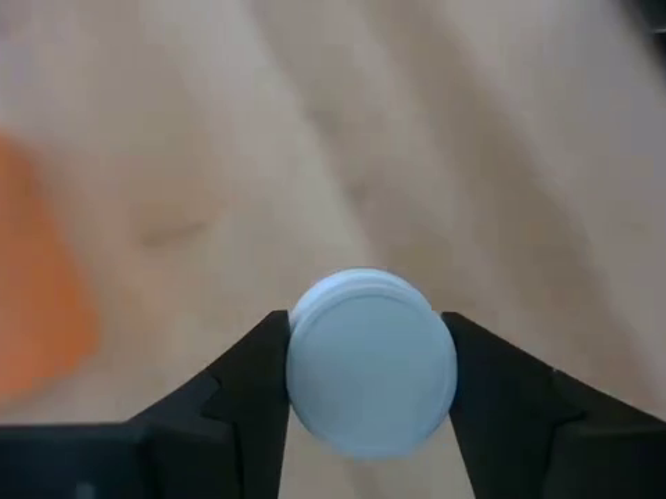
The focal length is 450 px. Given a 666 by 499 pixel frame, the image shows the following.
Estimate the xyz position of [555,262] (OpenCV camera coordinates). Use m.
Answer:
(0.094, 0.006, 0.191)

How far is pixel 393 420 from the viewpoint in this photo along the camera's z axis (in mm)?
92

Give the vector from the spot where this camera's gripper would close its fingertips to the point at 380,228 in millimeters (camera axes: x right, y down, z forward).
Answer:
(13, -29, 85)

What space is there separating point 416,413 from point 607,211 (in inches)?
5.97

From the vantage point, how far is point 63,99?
8.09 inches

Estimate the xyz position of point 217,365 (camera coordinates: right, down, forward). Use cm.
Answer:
(-2.0, 2.0, 7.6)

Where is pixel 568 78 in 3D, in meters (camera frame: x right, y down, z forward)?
(0.104, -0.076, 0.200)

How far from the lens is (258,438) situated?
0.243 feet

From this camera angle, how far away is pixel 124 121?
203 mm

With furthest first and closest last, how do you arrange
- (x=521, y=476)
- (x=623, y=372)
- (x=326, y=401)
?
(x=623, y=372), (x=326, y=401), (x=521, y=476)

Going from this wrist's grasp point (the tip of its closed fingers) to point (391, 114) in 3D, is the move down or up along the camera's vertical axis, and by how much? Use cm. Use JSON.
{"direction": "up", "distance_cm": 8.0}

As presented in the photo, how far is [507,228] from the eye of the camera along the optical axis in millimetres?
194

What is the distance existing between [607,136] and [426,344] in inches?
6.34

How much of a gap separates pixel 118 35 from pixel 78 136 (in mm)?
51

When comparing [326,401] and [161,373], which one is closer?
[326,401]

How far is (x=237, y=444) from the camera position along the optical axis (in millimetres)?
63

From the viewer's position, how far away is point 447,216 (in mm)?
195

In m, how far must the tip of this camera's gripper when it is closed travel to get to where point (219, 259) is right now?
0.104

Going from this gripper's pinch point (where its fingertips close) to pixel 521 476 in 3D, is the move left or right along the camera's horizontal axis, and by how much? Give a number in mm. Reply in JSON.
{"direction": "right", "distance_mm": 21}

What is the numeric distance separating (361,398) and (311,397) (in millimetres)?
10

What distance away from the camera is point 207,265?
19.5 centimetres

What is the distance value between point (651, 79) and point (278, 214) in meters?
0.174

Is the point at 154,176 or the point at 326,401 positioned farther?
the point at 154,176

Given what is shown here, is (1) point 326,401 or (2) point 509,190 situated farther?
(2) point 509,190

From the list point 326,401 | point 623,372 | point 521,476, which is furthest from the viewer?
point 623,372

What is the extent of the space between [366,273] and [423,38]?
0.493ft

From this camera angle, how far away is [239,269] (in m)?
0.194
